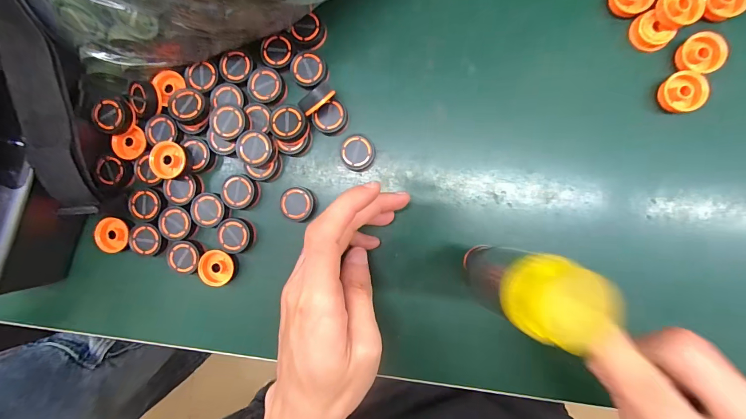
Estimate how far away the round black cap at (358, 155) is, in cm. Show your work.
Endpoints: (358, 134), (358, 171)
Real size ≈ 2.7 cm
Size in the image = 171 − 134 = 37 px
Focal length ≈ 330 px
Depth = focal length × real size ÷ size in the image = 330 × 2.7 ÷ 37 = 24.1 cm
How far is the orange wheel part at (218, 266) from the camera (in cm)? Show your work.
Endpoints: (196, 268), (235, 268)
Real size ≈ 2.9 cm
Size in the image = 235 − 196 = 39 px
Depth = focal length × real size ÷ size in the image = 330 × 2.9 ÷ 39 = 24.5 cm
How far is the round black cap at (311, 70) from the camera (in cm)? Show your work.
Endpoints: (290, 69), (327, 69)
Real size ≈ 2.7 cm
Size in the image = 327 − 290 = 37 px
Depth = focal length × real size ÷ size in the image = 330 × 2.7 ÷ 37 = 24.1 cm
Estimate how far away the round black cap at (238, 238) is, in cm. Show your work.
Endpoints: (217, 235), (254, 235)
Real size ≈ 2.8 cm
Size in the image = 254 − 217 = 37 px
Depth = focal length × real size ÷ size in the image = 330 × 2.8 ÷ 37 = 25.0 cm
